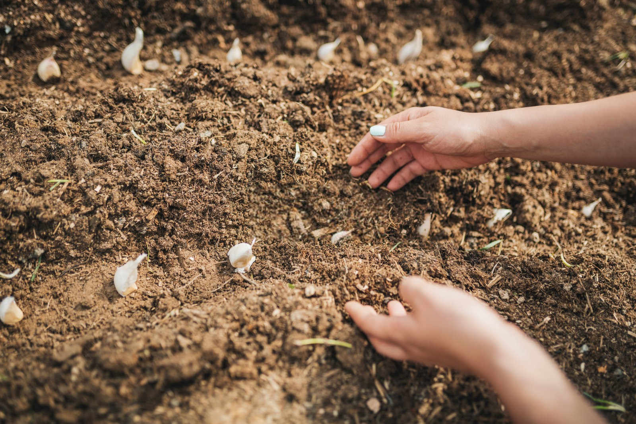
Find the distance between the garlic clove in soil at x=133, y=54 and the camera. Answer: 454 mm.
